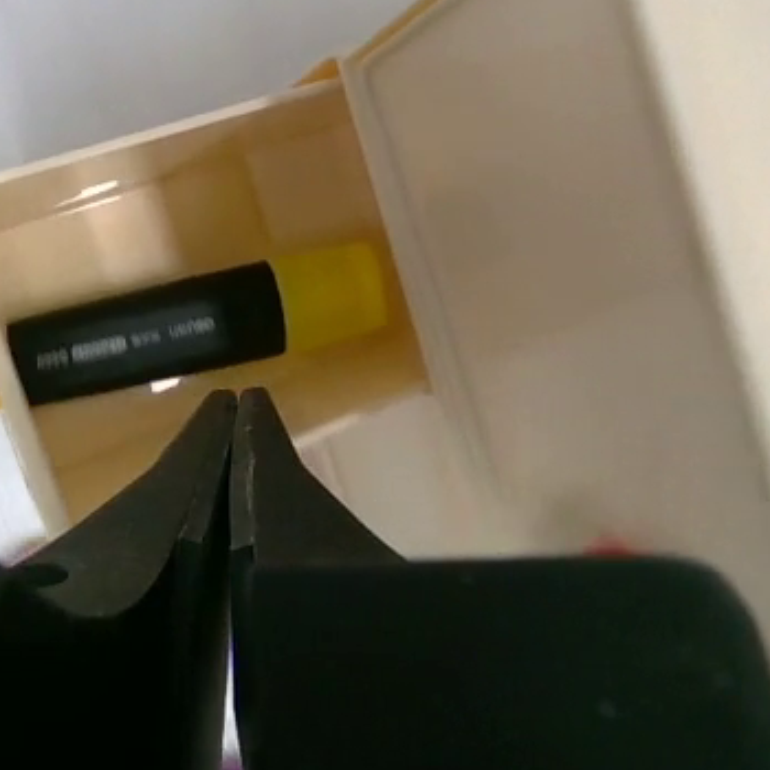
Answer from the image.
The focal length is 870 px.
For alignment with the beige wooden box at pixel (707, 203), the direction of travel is right.
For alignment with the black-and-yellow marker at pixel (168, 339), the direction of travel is left.
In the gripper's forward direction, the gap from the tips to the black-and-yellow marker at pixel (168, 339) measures 6 cm.
